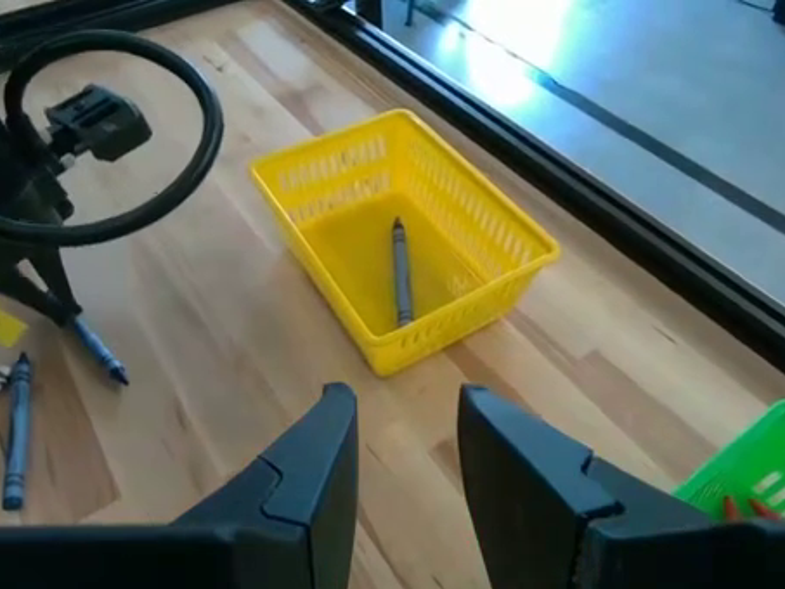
How far ahead of the fingertips is the yellow bin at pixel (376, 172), measured along the gripper's pointing direction? Round it.
~11 inches
Teleop question: on the wrist feed, do I drive up or down to aim at the yellow bin?
Up
